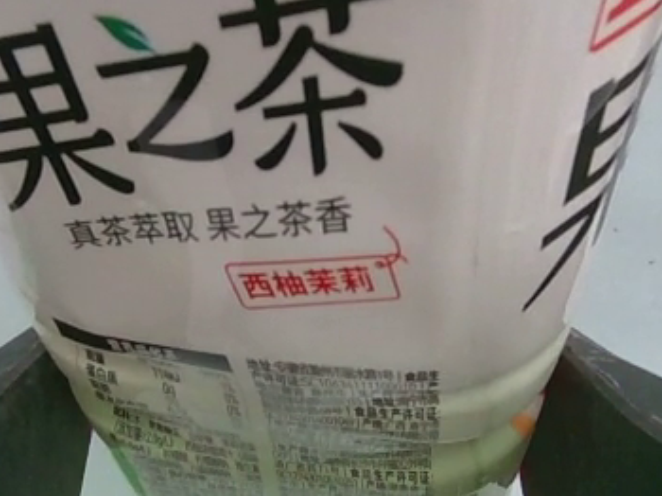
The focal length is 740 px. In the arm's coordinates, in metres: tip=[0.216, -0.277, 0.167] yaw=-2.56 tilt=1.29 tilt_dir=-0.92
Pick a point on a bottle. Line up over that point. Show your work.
Bottle: pixel (277, 52)
Where the gripper would land: (305, 316)
Offset right in the picture ≈ 0.020 m (as if seen from straight overhead; perspective puts the point's pixel left of the landing spot)
Offset up in the picture ≈ -0.006 m (as if seen from straight overhead; perspective puts the point's pixel above the landing spot)
Picture right, in the arm's axes = (cos(yaw), sin(yaw)) = (cos(-2.56), sin(-2.56)) = (-0.836, -0.549)
Picture up, in the arm's axes = (-sin(yaw), cos(yaw)) = (0.549, -0.836)
Move = offset right × picture right + offset up × picture up = 0.020 × (-0.836, -0.549) + (-0.006) × (0.549, -0.836) = (-0.020, -0.006) m
New position = tip + move = (0.216, -0.277) + (-0.020, -0.006) = (0.196, -0.283) m
Length of the move = √((-0.020)² + (-0.006)²) = 0.021 m
Already lined up (within 0.02 m)? 0.021 ≥ 0.02, so no
